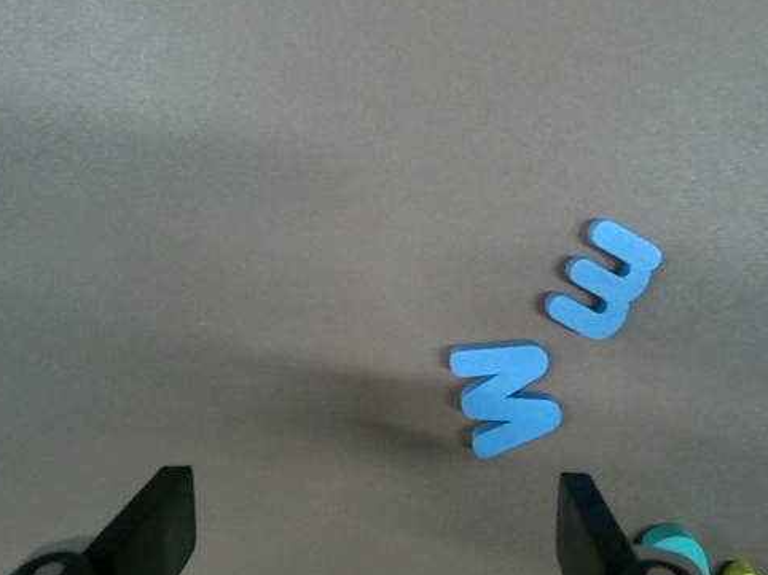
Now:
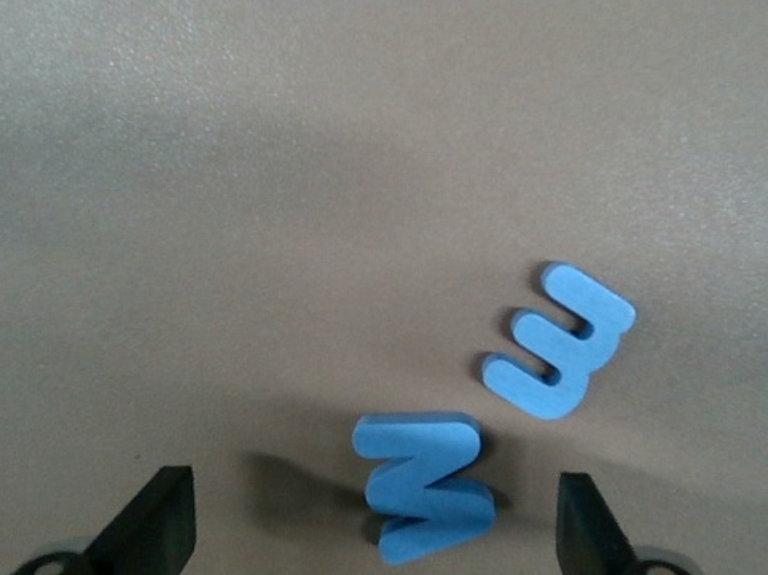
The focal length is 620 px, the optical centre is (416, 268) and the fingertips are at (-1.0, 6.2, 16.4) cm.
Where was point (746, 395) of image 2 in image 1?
[749, 315]
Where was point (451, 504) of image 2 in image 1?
[527, 409]
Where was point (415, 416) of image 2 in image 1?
[496, 343]
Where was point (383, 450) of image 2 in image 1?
[475, 370]
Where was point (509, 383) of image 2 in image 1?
[567, 313]
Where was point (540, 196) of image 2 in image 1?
[582, 169]
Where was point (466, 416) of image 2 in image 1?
[535, 341]
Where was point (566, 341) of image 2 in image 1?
[610, 278]
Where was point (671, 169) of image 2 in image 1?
[683, 143]
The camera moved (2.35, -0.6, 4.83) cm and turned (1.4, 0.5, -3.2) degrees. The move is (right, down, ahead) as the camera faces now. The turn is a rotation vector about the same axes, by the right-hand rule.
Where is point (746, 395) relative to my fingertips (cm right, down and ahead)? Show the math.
Same point in image 1: (749, 315)
Lens distortion: small
With the camera's turn undone = (749, 315) rotated by (-1.4, -0.5, 3.2) degrees = (739, 348)
Shift in y = 348 - 395 = -47 px
Pixels from centre = 348 - 268 = 80 px
Depth = (focal length · move down - pixels from centre · move ahead) / shift = (620 · (-0.6) - 80 · 4.83) / (-47) = (-372 - 386.4) / (-47) = -758.4 / (-47) = 16.1 cm
Right of the camera ≈ 8.7 cm
Down from the camera ≈ 3.4 cm
From the fingertips = (right, down, depth) - fingertips = (8.7, 3.4, 16.1) - (-1.0, 6.2, 16.4) = (9.7, -2.8, -0.3) cm
Would the fingertips close on that exact spot? no
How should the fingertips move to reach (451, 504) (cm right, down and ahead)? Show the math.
Same point in image 1: (527, 409)
Lens distortion: small
With the camera's turn undone = (527, 409) rotated by (-1.4, -0.5, 3.2) degrees = (514, 431)
Shift in y = 431 - 504 = -73 px
Pixels from centre = 431 - 268 = 163 px
Depth = (focal length · move down - pixels from centre · move ahead) / shift = (620 · (-0.6) - 163 · 4.83) / (-73) = (-372 - 787.29) / (-73) = -1159.29 / (-73) = 15.9 cm
Right of the camera = (x - centre x) · depth / focal length = (451 - 416) · 15.9 / 620 = 0.9 cm
Down from the camera = (y - centre y) · depth / focal length = (504 - 268) · 15.9 / 620 = 6.1 cm
From the fingertips = (right, down, depth) - fingertips = (0.9, 6.1, 15.9) - (-1.0, 6.2, 16.4) = (1.9, -0.1, -0.5) cm
Would the fingertips close on that exact spot? yes
